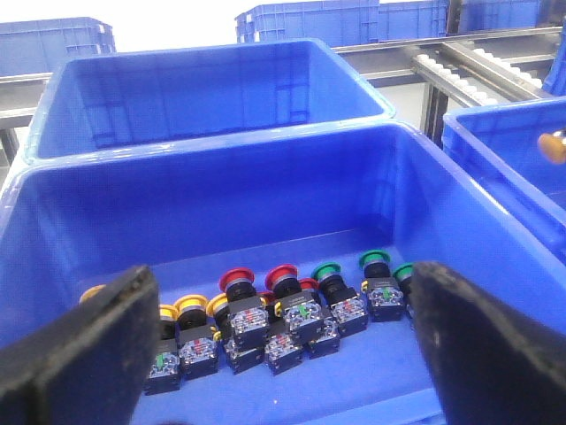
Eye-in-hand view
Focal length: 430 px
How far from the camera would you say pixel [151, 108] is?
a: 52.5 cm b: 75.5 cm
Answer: b
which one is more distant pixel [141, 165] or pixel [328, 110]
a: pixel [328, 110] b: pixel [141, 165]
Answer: a
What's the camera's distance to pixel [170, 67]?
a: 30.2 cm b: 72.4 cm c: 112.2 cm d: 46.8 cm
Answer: b
